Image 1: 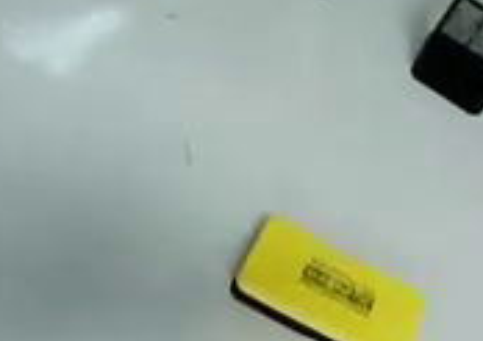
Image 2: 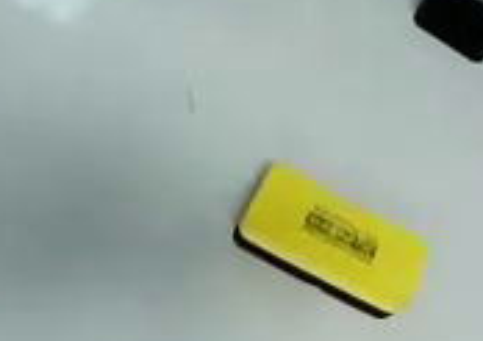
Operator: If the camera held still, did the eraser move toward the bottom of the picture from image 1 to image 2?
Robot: no
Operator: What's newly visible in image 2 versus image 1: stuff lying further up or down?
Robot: down
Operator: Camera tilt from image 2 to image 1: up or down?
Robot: up
